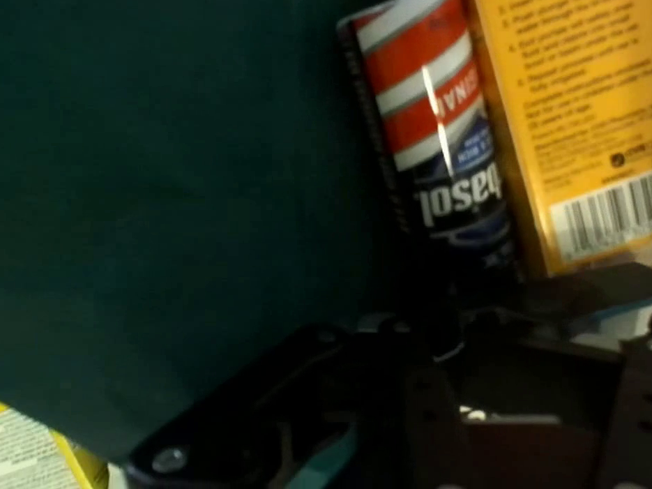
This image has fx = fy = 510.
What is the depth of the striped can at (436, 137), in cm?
13.9
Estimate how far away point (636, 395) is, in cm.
9.3
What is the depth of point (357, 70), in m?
0.14
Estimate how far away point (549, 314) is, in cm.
13.1
